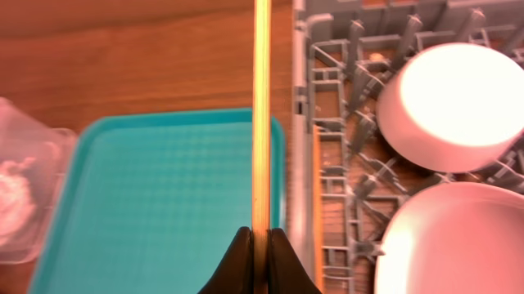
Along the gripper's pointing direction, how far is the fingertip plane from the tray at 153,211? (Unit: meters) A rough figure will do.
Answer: about 0.20 m
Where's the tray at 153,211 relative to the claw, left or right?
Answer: left
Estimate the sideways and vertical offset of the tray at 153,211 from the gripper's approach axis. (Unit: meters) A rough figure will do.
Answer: 0.13 m left and 0.14 m down
